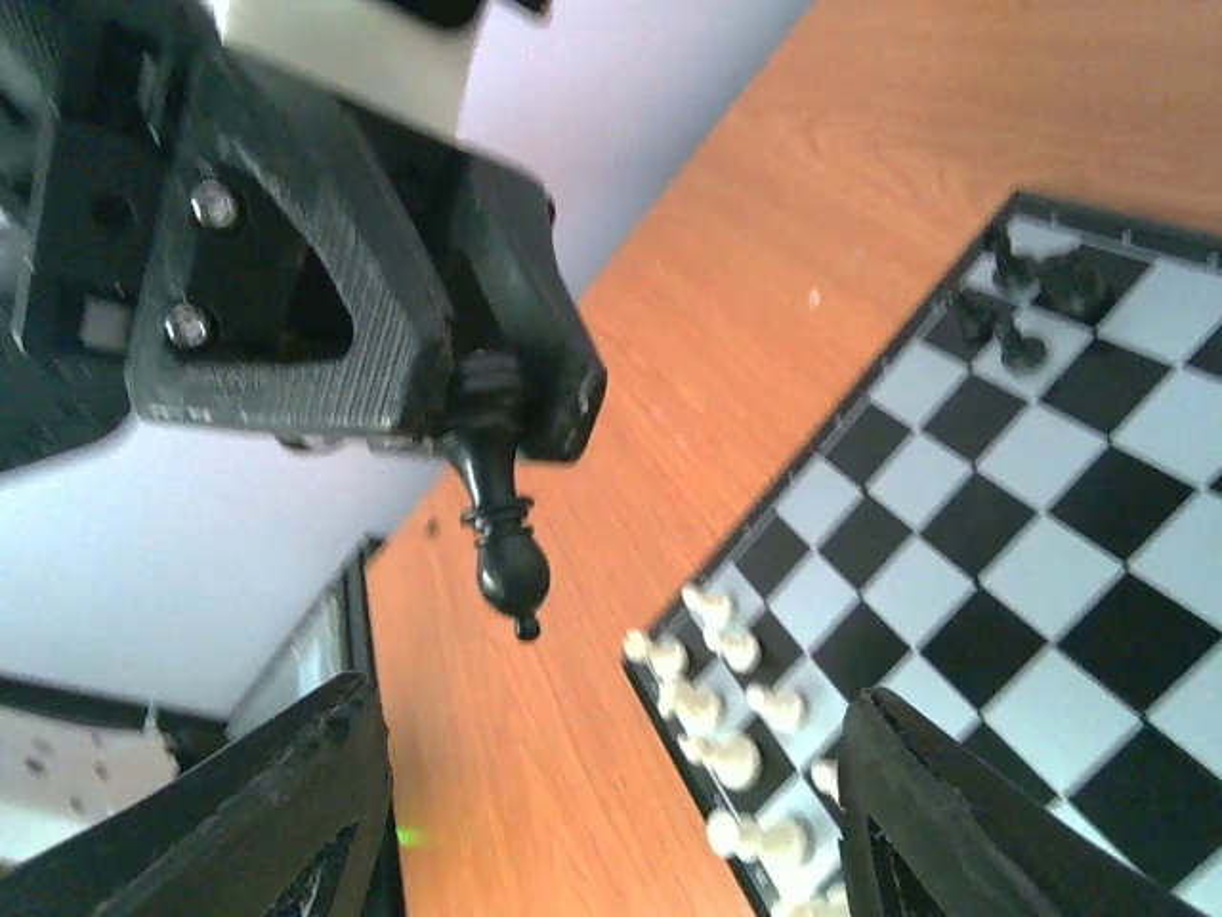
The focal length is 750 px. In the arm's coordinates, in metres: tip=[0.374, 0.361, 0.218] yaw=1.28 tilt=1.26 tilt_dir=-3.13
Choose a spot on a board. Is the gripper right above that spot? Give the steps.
Board: at (986, 543)
Going straight down, the gripper lands at: (1106, 877)
Offset right in the picture ≈ 0.000 m
Offset up in the picture ≈ 0.104 m
Picture right, in the arm's axes = (cos(yaw), sin(yaw)) = (cos(1.28), sin(1.28)) = (0.287, 0.958)
Picture up, in the arm's axes = (-sin(yaw), cos(yaw)) = (-0.958, 0.287)
Move = offset right × picture right + offset up × picture up = 0.000 × (0.287, 0.958) + 0.104 × (-0.958, 0.287) = (-0.100, 0.030) m
Target = tip + move = (0.374, 0.361) + (-0.100, 0.030) = (0.274, 0.391) m
Distance to move = √((-0.100)² + 0.030²) = 0.104 m
Lined up (within 0.02 m)? 0.104 ≥ 0.02, so no
